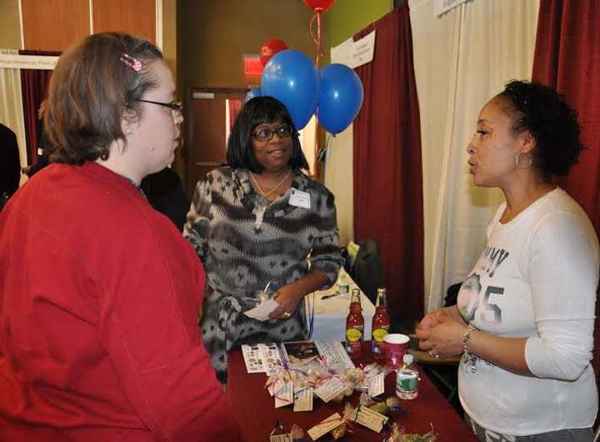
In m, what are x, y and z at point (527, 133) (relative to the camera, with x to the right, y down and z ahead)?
(0.61, -0.24, 1.29)

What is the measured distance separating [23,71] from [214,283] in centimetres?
504

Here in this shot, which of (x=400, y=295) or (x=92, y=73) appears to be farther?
(x=400, y=295)

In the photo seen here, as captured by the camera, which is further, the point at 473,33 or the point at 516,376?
the point at 473,33

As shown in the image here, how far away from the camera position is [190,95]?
20.5ft

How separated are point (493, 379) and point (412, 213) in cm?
258

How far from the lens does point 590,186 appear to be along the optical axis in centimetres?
183

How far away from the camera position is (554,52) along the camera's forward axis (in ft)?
6.59

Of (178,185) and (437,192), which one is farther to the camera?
(437,192)

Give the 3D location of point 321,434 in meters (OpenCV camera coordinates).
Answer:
(0.05, 0.52, 1.16)

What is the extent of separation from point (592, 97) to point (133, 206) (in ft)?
5.90

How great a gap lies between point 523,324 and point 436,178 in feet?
7.79

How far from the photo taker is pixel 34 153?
5742mm

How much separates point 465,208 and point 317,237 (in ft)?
4.81

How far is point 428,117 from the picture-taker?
349cm

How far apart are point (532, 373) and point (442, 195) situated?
2.04 meters

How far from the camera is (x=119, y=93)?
0.80 meters

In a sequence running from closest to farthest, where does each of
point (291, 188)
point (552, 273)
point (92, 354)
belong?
point (92, 354) → point (552, 273) → point (291, 188)

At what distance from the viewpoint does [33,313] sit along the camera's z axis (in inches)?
29.8

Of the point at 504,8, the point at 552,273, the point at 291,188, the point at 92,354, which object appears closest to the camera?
the point at 92,354

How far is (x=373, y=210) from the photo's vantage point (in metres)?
4.23

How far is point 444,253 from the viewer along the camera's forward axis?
3117 mm

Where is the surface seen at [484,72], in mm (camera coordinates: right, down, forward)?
(1080, -866, 2797)
